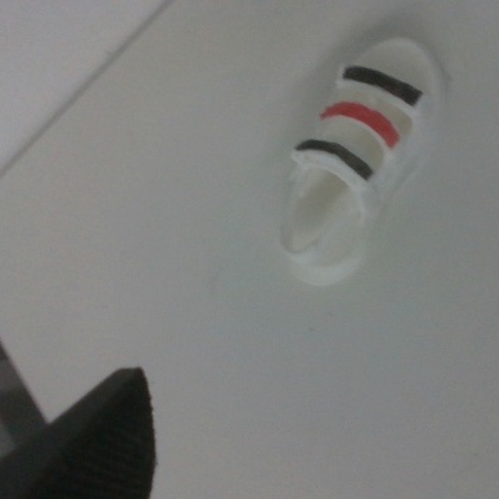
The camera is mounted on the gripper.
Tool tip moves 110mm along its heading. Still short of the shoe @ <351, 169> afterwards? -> yes
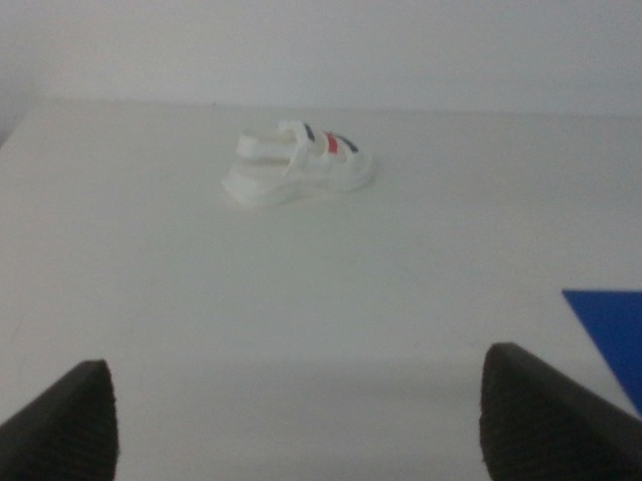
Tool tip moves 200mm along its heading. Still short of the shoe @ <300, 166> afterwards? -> yes
